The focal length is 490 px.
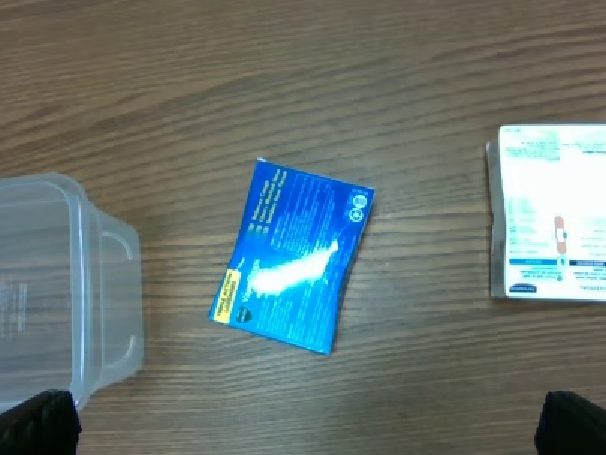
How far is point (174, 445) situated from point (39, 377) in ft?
0.37

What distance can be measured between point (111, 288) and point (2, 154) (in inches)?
7.27

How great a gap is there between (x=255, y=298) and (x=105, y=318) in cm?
9.0

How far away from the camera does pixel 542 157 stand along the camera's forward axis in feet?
0.99

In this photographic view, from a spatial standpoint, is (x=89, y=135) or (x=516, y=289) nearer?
(x=516, y=289)

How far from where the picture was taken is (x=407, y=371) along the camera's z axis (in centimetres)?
32.5

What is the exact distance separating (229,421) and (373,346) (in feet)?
0.37

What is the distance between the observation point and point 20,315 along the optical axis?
0.36m

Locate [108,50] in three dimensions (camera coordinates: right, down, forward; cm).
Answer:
(-15.7, -14.3, 39.3)

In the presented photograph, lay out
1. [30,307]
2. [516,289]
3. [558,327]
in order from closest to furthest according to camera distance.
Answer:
1. [516,289]
2. [558,327]
3. [30,307]

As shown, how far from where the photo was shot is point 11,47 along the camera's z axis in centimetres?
40.4

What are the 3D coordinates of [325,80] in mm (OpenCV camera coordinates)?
(17, -111, 368)

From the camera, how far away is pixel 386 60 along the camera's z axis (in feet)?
1.20

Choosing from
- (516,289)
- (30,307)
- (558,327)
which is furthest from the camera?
(30,307)

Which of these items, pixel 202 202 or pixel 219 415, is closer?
pixel 219 415

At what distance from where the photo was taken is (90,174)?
0.38m

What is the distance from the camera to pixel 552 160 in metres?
0.30

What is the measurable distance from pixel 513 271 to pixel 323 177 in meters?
0.13

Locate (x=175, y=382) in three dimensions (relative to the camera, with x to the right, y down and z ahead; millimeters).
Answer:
(-90, 110, 340)

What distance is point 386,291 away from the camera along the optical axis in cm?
33.5

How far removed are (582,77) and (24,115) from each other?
1.401 feet

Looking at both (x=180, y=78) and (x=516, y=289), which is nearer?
(x=516, y=289)

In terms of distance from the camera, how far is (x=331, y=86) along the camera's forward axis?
0.37m
